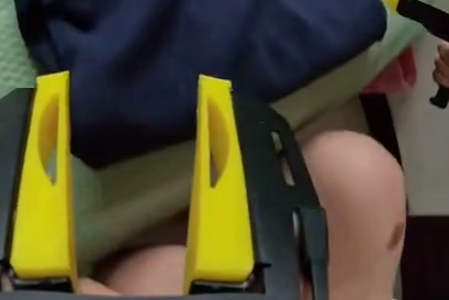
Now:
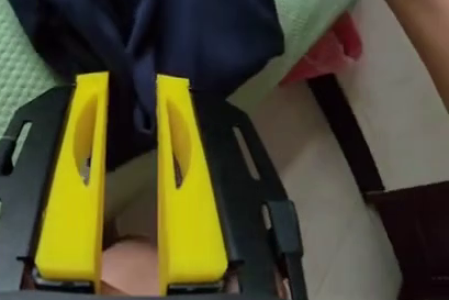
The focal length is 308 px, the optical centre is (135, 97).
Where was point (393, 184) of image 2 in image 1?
[417, 209]
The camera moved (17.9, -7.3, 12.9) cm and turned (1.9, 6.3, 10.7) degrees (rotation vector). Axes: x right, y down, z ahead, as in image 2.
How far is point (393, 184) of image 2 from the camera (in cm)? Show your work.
In image 1: (417, 209)
Lens distortion: too large to triangulate
Depth by eye ~ 130.0 cm
